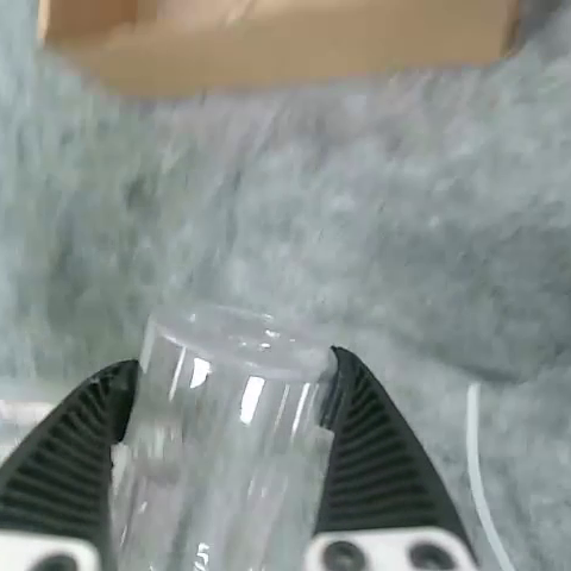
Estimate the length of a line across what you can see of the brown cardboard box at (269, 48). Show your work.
Actual size ≈ 16.6 cm
Endpoints: (51, 48), (510, 48)
Size in pixels = 510 - 51 = 459 px
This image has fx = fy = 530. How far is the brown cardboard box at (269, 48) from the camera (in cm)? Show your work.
Distance from the camera = focal length · actual size / size in pixels = 530 · 16.6 / 459 = 19.2 cm
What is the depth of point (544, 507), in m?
0.174
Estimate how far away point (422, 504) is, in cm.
8.7
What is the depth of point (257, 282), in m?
0.218
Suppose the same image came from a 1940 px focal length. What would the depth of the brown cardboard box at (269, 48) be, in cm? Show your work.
Distance from the camera = focal length · actual size / size in pixels = 1940 · 16.6 / 459 = 70.2 cm
